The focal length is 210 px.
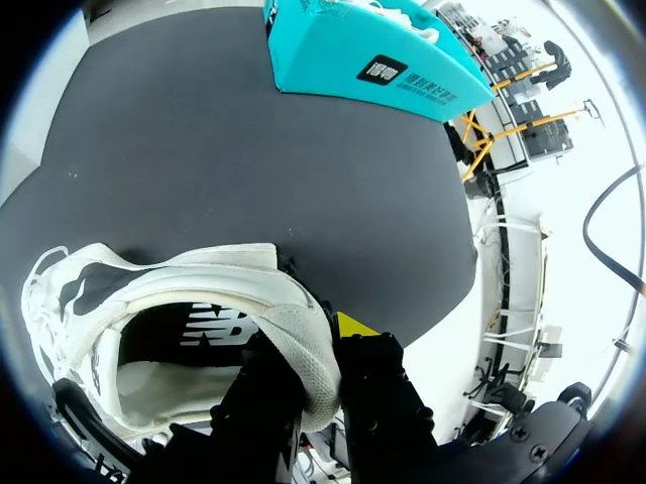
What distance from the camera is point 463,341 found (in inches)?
65.80

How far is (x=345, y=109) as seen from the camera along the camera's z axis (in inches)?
10.92

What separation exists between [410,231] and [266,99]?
0.280 metres

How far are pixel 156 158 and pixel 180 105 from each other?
0.251 feet

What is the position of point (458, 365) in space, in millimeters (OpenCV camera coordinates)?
(1440, 1369, 1648)

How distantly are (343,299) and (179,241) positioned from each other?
0.653 ft

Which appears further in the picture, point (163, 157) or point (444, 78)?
point (444, 78)

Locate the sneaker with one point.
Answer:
(172, 323)

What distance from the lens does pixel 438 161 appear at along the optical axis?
14.39 inches

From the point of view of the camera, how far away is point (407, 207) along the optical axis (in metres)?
0.311

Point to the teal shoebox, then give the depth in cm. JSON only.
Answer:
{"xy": [363, 62], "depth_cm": 19.4}

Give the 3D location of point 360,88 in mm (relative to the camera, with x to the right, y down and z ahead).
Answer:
(53, -220, 255)

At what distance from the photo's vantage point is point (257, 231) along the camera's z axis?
0.711 ft

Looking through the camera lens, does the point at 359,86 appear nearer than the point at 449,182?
Yes

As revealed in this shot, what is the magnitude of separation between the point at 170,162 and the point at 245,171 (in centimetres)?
9.0

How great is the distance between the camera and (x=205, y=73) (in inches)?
7.52

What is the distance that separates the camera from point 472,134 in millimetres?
2024

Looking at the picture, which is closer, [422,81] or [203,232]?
[203,232]

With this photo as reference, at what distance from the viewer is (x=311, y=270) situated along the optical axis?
23.9 cm
